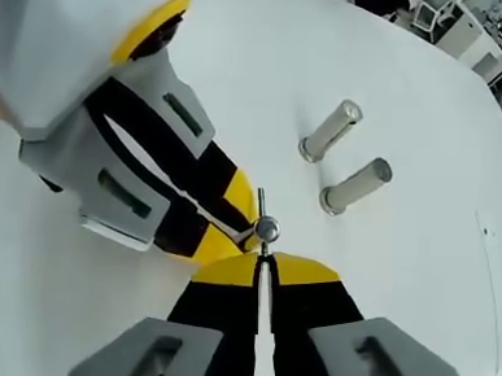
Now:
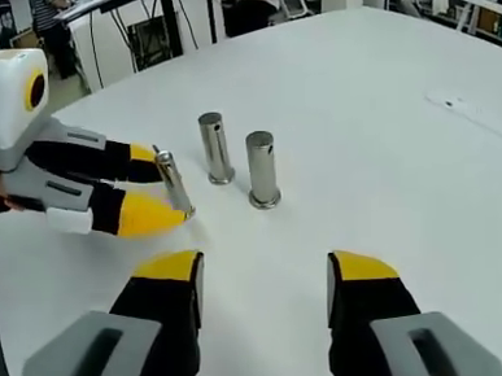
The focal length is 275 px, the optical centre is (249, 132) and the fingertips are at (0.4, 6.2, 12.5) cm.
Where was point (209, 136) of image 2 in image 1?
[337, 122]
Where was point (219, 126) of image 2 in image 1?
[353, 123]
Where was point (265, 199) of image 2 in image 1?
[333, 205]
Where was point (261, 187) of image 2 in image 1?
[341, 196]
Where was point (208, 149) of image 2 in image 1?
[324, 128]
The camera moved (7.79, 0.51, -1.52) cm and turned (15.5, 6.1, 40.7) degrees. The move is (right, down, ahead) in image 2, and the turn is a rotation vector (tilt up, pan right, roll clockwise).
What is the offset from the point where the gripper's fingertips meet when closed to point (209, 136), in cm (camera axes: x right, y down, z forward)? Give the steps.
In image 1: (337, 122)
Lens distortion: small
With the camera's turn undone = (337, 122) rotated by (-15.5, -6.1, -40.7) degrees = (306, 146)
Shift in x = 306 - 209 = 97 px
Pixels from centre = 306 - 249 = 57 px
Depth = (focal length × move right - pixels from centre × move ahead) / shift = (275 × 7.79 - 57 × (-1.52)) / 97 = (2142.25 - (-86.64)) / 97 = 2228.89 / 97 = 23.0 cm
Right of the camera = (x - centre x) × depth / focal length = (209 - 249) × 23.0 / 275 = -3.3 cm
Down from the camera = (y - centre y) × depth / focal length = (136 - 132) × 23.0 / 275 = 0.3 cm
From the fingertips = (right, down, depth) - fingertips = (-3.3, 0.3, 23.0) - (0.4, 6.2, 12.5) = (-3.7, -5.9, 10.5) cm
Between the fingers? no
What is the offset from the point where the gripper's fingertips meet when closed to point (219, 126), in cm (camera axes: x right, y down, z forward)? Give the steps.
In image 1: (353, 123)
Lens distortion: small
With the camera's turn undone = (353, 123) rotated by (-15.5, -6.1, -40.7) degrees = (318, 137)
Shift in x = 318 - 219 = 99 px
Pixels from centre = 318 - 249 = 69 px
Depth = (focal length × move right - pixels from centre × move ahead) / shift = (275 × 7.79 - 69 × (-1.52)) / 99 = (2142.25 - (-104.88)) / 99 = 2247.13 / 99 = 22.7 cm
Right of the camera = (x - centre x) × depth / focal length = (219 - 249) × 22.7 / 275 = -2.5 cm
Down from the camera = (y - centre y) × depth / focal length = (126 - 132) × 22.7 / 275 = -0.5 cm
From the fingertips = (right, down, depth) - fingertips = (-2.5, -0.5, 22.7) - (0.4, 6.2, 12.5) = (-2.9, -6.7, 10.2) cm
Between the fingers? no
